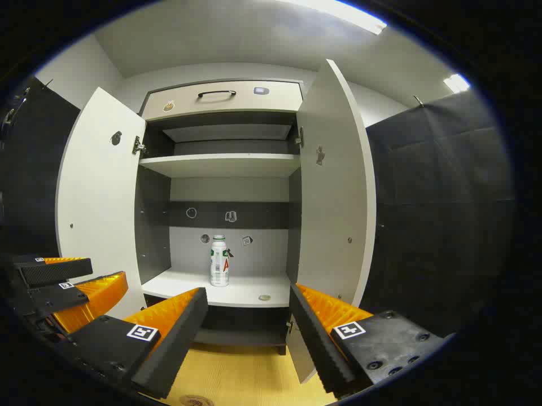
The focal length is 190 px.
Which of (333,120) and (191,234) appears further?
(191,234)

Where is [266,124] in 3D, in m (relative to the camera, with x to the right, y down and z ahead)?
(-0.006, -0.305, 0.569)

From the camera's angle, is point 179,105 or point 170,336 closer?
point 170,336

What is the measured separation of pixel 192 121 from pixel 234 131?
178 millimetres

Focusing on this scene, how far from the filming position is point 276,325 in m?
0.564

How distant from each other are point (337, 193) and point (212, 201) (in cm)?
52.8

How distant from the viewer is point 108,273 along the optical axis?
0.262 meters

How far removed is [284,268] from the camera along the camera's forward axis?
69.0 cm

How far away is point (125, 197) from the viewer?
1.178 feet

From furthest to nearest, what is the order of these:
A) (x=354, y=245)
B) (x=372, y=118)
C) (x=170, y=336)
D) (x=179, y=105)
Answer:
(x=372, y=118)
(x=179, y=105)
(x=354, y=245)
(x=170, y=336)

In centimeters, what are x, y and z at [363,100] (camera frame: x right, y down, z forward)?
(101.8, -120.0, 139.7)

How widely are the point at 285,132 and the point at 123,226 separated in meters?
0.651

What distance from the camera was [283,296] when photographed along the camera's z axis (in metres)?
0.471

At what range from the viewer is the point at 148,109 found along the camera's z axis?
1.348ft

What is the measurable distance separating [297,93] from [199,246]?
0.729 meters

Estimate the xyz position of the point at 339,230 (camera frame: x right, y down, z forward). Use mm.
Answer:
(106, 46, 260)

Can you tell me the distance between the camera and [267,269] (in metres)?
0.683

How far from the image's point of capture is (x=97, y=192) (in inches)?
9.99

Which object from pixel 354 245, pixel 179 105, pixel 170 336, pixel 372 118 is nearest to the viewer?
pixel 170 336

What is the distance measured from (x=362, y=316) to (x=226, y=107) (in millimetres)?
563

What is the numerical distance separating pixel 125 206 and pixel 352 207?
20.08 inches

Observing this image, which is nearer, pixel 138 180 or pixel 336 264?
pixel 336 264

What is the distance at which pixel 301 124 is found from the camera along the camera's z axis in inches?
17.41
